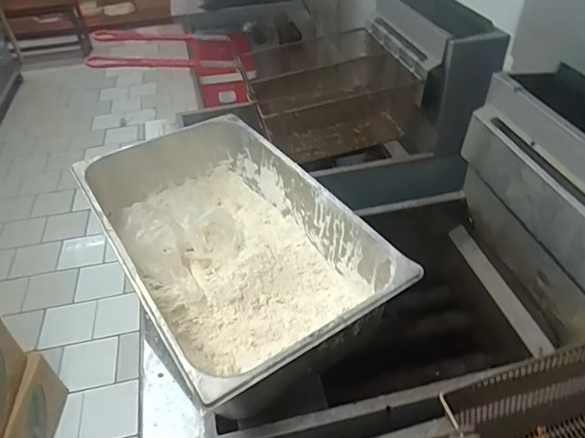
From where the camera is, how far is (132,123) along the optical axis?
249.8 cm

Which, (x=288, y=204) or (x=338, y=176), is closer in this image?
(x=288, y=204)

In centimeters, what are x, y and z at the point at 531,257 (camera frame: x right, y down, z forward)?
(38.7, 6.3, 75.9)

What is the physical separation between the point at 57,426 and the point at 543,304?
4.607 ft

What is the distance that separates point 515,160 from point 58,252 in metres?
1.812

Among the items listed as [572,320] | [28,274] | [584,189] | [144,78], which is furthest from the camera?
[144,78]

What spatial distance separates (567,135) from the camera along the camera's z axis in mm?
629

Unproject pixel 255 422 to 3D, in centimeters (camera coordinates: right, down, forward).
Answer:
(-4.8, 26.6, 61.1)

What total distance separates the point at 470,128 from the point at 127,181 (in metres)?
0.609

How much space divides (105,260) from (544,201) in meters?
1.711

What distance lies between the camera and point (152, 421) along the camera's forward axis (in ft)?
1.991

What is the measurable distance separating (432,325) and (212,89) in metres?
1.495

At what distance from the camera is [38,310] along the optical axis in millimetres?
1748

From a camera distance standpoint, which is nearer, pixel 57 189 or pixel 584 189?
pixel 584 189

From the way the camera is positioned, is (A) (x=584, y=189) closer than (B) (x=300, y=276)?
Yes

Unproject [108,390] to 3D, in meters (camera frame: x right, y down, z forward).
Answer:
(-0.604, 0.563, 1.534)

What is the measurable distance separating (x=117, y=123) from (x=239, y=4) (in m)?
1.109

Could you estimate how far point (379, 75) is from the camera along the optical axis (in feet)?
3.640

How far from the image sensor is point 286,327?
69.9 cm

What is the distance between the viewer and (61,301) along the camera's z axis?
70.39 inches

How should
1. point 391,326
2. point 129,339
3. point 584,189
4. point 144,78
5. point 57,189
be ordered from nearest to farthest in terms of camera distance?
point 584,189, point 391,326, point 129,339, point 57,189, point 144,78

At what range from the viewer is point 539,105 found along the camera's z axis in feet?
2.201

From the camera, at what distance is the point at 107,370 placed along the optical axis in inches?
61.96
